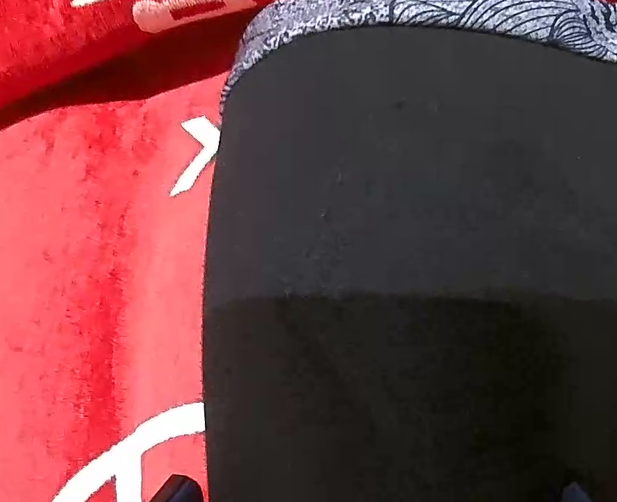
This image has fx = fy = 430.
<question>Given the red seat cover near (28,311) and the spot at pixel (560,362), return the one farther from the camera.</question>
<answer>The red seat cover near (28,311)</answer>
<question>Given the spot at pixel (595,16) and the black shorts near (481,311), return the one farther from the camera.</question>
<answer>The spot at pixel (595,16)</answer>
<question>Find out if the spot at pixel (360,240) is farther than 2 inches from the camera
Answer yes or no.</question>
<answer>Yes</answer>
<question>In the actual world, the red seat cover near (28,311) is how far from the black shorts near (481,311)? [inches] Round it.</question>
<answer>9 inches</answer>
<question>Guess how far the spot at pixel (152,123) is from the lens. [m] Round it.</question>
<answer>0.26 meters</answer>
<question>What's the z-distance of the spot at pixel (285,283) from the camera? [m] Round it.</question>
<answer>0.10 meters</answer>
